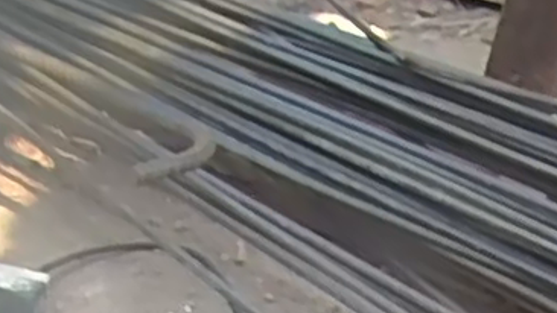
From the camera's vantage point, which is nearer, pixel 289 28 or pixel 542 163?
pixel 542 163

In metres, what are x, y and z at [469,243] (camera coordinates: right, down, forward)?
(0.145, 0.067, 0.713)

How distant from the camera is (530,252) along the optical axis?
697 mm

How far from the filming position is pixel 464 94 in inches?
32.62

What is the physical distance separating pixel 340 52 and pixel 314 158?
0.586ft

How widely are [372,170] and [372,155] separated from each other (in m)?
0.013

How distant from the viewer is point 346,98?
853 millimetres

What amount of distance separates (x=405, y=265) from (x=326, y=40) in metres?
0.247

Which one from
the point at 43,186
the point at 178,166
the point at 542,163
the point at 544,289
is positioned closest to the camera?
the point at 178,166

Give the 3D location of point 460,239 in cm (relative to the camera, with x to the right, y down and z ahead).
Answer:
(13.9, 6.3, 71.5)

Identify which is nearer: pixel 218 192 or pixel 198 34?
pixel 218 192

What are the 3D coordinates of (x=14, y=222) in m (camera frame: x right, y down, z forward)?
(-0.240, 0.060, 0.833)

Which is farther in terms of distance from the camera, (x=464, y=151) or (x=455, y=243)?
(x=464, y=151)

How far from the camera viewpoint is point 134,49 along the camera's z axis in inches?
34.88

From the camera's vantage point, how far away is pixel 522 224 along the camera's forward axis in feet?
2.298

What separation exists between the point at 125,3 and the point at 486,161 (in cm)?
42.2

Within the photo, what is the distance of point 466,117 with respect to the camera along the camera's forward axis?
2.695 ft

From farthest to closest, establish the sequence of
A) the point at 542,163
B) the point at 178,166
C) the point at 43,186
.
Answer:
the point at 43,186 > the point at 542,163 > the point at 178,166

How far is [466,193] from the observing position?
0.723 meters

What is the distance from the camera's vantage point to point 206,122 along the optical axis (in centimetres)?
84.3

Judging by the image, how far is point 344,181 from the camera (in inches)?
30.26

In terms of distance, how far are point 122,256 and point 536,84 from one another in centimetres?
45.6

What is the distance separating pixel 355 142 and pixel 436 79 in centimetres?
11.9
